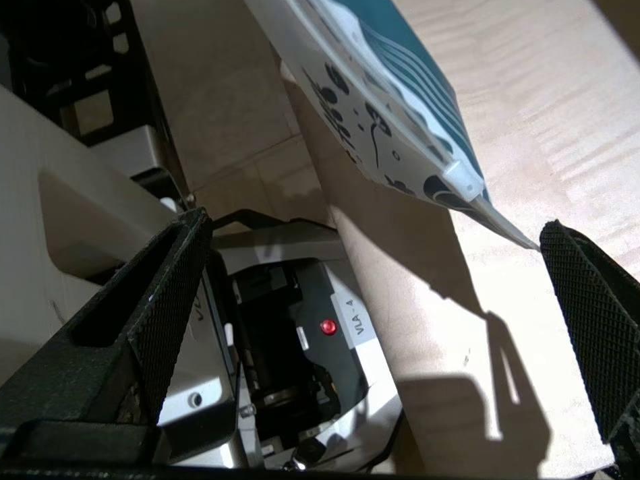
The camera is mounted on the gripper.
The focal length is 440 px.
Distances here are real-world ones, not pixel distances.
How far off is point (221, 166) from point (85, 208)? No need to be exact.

Around 111 centimetres, point to point.

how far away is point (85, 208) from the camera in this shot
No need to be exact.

The camera is 29 centimetres from point (85, 208).

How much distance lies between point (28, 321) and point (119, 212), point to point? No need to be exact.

Around 14 centimetres.

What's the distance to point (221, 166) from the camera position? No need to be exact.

About 137 centimetres.

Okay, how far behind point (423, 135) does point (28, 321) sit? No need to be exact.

About 5 centimetres.

